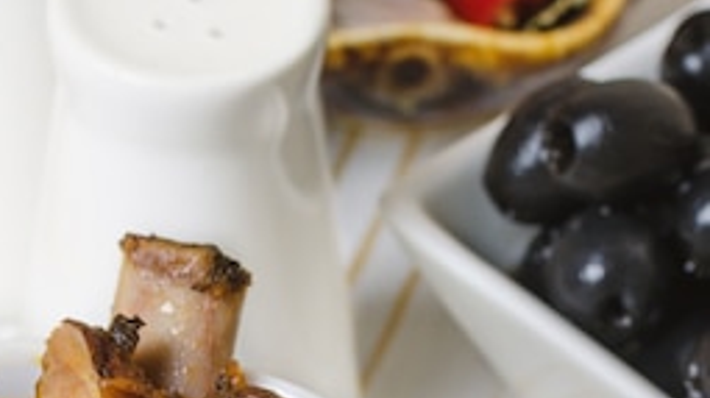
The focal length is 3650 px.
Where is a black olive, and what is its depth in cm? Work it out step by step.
Location: (588, 146)
Edge pixels: (485, 176), (691, 118)
Apparent size = sqrt((691 - 485)**2 + (176 - 118)**2) = 214 px
Actual size ~ 2.7 cm
Distance = focal length * actual size / apparent size = 3650 * 2.7 / 214 = 46.1 cm
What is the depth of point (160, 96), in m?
0.43
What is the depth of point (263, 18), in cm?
43.9
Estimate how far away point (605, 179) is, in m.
0.46
